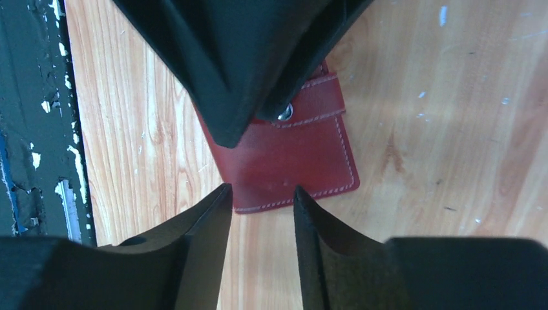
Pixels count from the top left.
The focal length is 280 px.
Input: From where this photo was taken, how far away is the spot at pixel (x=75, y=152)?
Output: 19.6 cm
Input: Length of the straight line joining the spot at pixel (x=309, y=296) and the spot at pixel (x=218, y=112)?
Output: 7.2 cm
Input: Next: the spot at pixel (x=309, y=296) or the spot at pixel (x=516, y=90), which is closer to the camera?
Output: the spot at pixel (x=309, y=296)
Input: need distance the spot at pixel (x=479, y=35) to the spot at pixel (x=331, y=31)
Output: 9.2 cm
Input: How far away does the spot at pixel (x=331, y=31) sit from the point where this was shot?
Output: 9.5 cm
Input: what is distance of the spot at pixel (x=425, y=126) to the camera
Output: 15.1 cm
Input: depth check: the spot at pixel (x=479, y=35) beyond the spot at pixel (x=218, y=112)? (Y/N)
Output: Y
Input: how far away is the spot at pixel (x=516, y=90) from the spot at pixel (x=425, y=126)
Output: 4.4 cm
